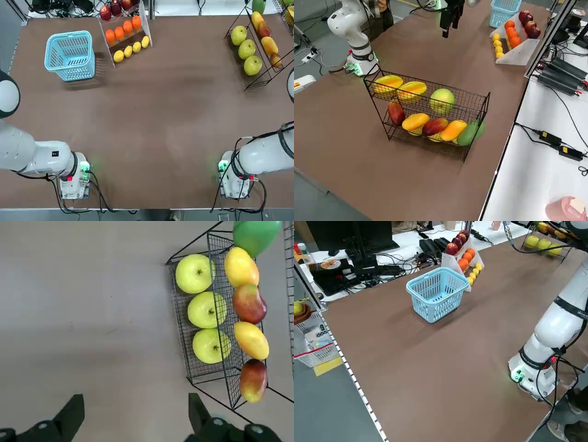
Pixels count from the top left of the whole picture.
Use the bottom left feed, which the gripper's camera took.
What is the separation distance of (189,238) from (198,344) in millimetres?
340

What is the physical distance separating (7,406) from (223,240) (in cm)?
89.5

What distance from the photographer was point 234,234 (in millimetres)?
358

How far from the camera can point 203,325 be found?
0.528m

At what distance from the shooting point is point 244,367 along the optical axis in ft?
1.470

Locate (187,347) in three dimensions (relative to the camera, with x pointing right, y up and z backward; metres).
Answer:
(0.138, -0.053, -0.613)

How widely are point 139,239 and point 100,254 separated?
13.1 cm

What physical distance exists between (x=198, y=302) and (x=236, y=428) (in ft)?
1.460

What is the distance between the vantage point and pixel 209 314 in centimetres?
51.0

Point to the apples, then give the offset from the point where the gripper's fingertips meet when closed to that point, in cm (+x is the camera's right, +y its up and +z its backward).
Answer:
(206, 309), offset (17.8, 11.8, -35.1)

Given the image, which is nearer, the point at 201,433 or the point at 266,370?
the point at 201,433

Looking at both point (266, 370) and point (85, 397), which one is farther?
point (85, 397)

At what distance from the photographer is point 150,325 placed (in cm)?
59.4

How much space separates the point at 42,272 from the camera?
1.804ft

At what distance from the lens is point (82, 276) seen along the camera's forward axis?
559mm

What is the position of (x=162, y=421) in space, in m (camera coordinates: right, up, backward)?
(0.051, -0.320, -0.636)

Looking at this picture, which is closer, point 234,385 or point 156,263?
point 156,263

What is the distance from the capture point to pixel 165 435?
64.3 cm
